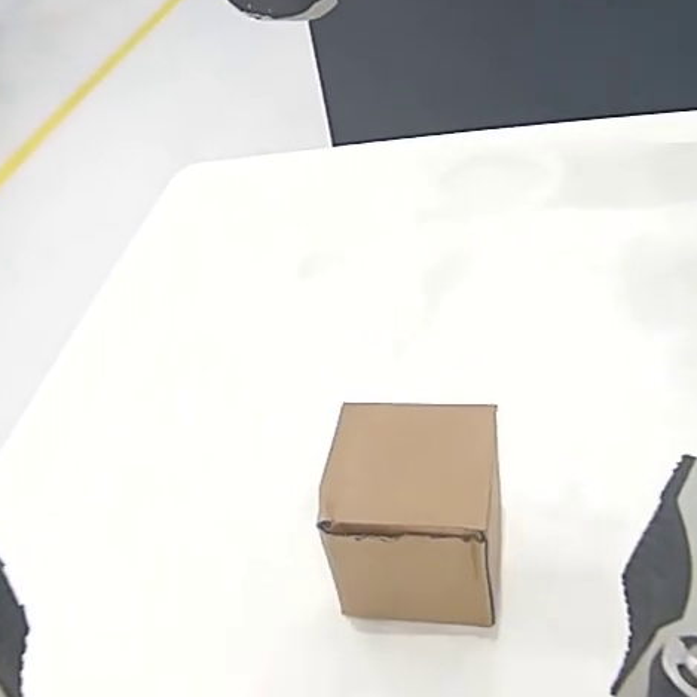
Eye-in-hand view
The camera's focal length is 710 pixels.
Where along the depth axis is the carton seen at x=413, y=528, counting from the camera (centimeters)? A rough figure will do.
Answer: 32 centimeters
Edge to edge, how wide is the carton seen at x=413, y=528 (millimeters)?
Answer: 83 millimeters
